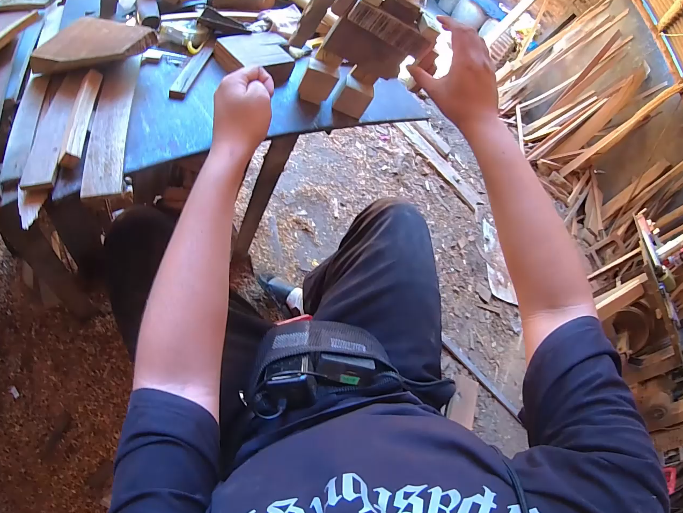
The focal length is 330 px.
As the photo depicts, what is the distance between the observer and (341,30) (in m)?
0.361

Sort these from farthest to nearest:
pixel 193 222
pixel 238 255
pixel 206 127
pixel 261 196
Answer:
pixel 238 255, pixel 261 196, pixel 206 127, pixel 193 222

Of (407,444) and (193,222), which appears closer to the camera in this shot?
(407,444)

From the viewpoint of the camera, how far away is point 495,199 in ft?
1.128

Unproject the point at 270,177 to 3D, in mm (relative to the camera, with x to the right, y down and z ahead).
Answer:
(-155, -171, 689)

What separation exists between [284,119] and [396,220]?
277 mm

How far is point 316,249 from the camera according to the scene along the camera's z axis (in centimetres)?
126.9

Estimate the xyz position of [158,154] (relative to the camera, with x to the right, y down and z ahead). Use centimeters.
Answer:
(-20.6, -11.5, 31.8)

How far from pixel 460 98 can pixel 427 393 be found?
0.418 metres

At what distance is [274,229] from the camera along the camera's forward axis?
3.856 feet

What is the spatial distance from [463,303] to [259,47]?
146.6 cm

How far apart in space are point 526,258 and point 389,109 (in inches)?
14.51

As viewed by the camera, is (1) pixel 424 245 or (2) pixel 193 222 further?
(1) pixel 424 245

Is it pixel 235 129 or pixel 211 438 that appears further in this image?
pixel 235 129

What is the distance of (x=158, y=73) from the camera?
14.36 inches

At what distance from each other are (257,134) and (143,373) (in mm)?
261

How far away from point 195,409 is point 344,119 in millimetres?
435

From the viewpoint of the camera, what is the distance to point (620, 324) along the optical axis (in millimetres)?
1480

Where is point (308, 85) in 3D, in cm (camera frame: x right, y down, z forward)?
(-5.0, -25.0, 43.8)

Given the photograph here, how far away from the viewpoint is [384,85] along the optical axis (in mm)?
585

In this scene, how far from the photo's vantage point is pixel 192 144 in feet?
1.123

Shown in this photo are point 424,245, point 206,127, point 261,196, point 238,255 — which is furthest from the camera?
point 238,255

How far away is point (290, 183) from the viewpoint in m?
1.339
